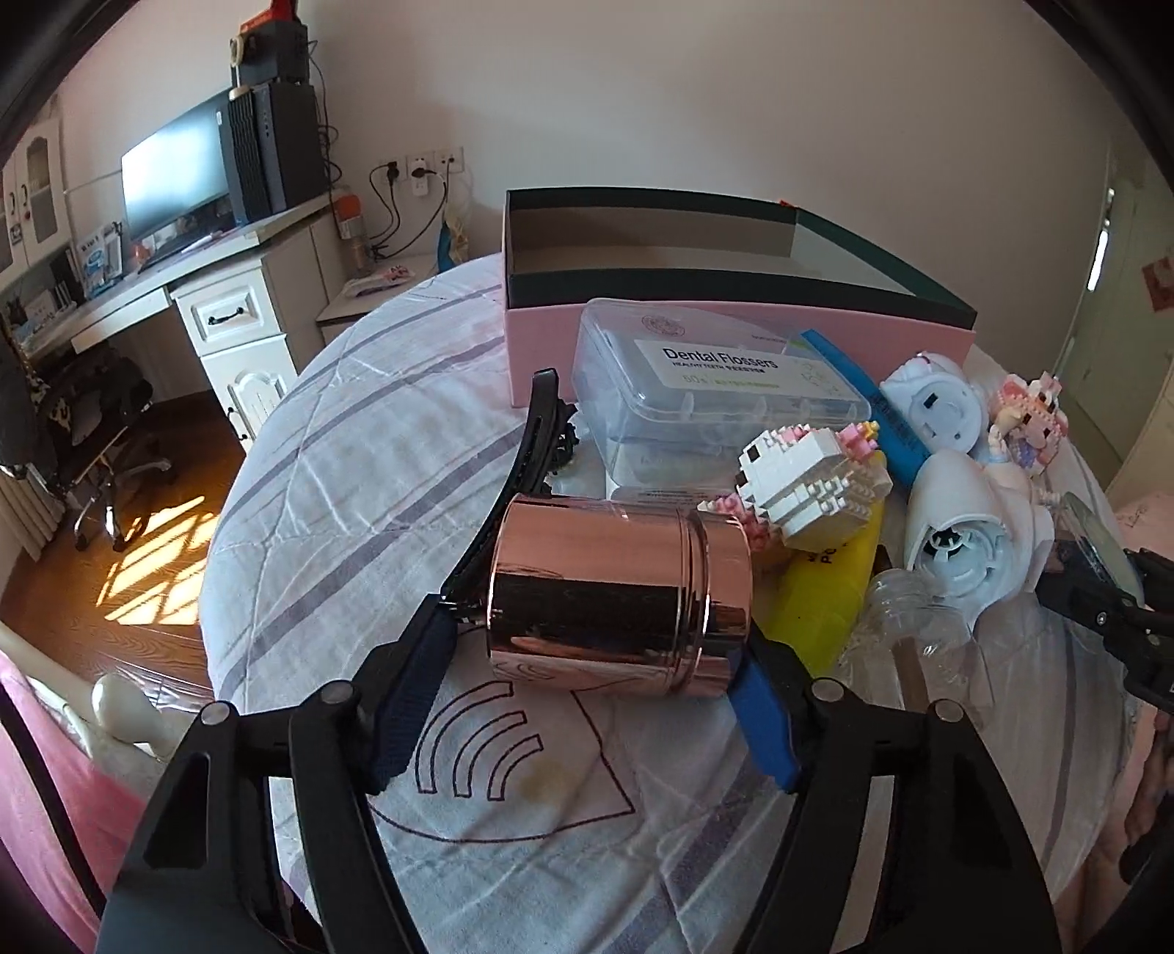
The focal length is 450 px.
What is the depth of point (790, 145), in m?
1.033
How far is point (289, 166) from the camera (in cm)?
74.0
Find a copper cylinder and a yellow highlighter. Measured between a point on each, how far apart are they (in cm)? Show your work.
Copper cylinder: pixel (617, 597), depth ≈ 8.5 cm
Yellow highlighter: pixel (817, 601), depth ≈ 10.4 cm
Difference in the image plane ≈ 5.6 cm
Depth difference = 10.4 − 8.5 = 1.9 cm
Total distance = √(difference in the image plane² + depth difference²) = √(5.6² + 1.9²) = 5.9 cm
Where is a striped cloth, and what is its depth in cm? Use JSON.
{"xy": [601, 823], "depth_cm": 7.9}
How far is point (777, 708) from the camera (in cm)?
6.9
